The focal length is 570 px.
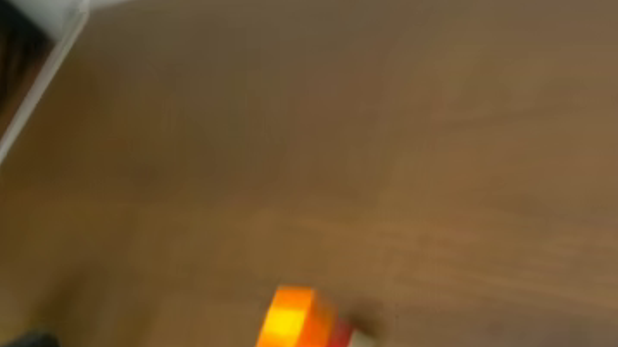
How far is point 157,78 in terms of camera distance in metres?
0.721

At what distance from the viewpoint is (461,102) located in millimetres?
429

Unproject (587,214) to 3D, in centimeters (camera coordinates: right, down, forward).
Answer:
(16.6, 2.5, 32.8)

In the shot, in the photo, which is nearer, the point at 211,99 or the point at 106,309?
the point at 106,309

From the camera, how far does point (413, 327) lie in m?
0.345

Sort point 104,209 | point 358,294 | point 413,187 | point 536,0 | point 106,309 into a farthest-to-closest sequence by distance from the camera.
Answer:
point 104,209
point 106,309
point 536,0
point 413,187
point 358,294

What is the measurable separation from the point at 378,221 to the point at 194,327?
6.70 inches

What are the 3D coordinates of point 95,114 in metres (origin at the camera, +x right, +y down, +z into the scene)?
(-0.279, -0.077, 0.758)

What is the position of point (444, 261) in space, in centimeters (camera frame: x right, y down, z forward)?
(8.8, 5.7, 36.0)

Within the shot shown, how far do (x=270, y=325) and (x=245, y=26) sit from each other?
45.1 centimetres

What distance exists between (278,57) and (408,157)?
0.753ft

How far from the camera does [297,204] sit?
46.2 centimetres

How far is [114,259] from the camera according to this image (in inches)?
21.89

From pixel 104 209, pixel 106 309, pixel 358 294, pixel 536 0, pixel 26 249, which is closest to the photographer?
pixel 358 294

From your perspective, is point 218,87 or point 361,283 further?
point 218,87

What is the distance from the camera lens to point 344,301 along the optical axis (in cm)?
38.4

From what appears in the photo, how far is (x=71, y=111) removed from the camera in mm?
806

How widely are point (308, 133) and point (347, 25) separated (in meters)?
0.134

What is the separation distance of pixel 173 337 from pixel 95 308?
0.384 ft

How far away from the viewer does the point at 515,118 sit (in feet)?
1.298

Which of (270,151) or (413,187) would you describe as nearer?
(413,187)

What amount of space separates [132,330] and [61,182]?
297 millimetres

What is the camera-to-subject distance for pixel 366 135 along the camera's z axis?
46.5 cm
